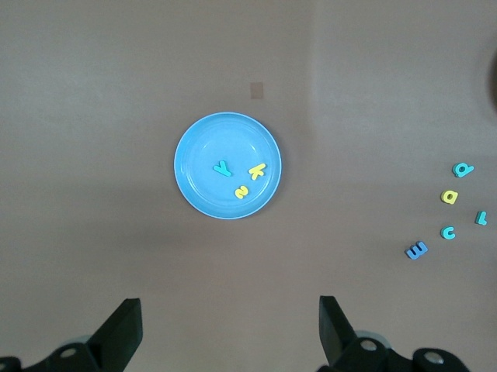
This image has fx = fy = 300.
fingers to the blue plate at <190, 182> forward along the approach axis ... 41.3 cm
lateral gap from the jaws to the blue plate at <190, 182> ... left 10.5 cm
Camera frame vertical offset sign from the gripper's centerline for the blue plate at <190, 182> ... up
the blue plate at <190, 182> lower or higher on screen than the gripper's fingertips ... higher
